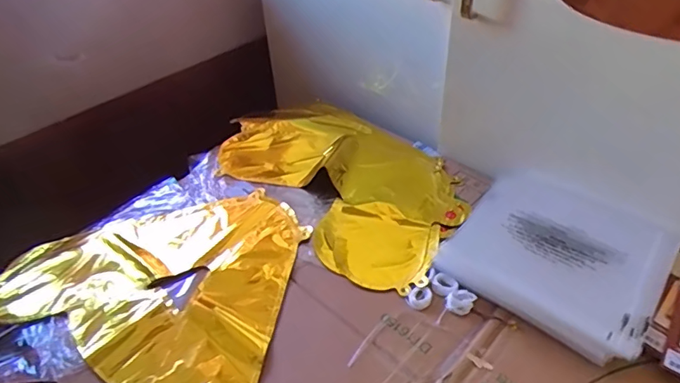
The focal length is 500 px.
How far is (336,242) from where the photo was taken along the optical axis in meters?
0.632

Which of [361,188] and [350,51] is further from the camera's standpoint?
[350,51]

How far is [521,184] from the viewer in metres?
0.661

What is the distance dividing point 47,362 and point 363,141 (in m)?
0.507

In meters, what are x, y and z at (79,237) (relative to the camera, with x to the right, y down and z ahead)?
(-0.354, 0.062, 0.673)

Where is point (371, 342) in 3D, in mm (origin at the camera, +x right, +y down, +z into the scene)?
(34, 161, 529)

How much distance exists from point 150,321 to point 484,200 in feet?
1.457

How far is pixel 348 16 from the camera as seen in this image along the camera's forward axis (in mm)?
1255

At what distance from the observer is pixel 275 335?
0.539m

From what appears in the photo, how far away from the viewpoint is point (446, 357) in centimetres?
51.7

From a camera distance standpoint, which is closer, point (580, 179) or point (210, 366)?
point (210, 366)

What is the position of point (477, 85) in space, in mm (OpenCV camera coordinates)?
(189, -146, 681)

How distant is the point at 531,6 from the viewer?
1.932 feet

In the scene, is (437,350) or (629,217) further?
(629,217)

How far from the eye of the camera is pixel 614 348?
0.480m

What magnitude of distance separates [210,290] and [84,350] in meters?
0.146

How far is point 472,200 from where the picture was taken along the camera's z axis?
68.8 cm

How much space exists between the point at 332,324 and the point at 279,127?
0.399m

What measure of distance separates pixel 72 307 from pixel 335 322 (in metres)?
0.314

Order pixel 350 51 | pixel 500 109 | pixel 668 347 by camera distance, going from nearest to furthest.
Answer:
pixel 668 347 < pixel 500 109 < pixel 350 51

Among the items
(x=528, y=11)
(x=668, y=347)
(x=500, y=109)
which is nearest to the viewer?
(x=668, y=347)

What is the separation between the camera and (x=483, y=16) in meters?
0.620

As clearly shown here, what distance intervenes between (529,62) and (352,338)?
40.6 cm
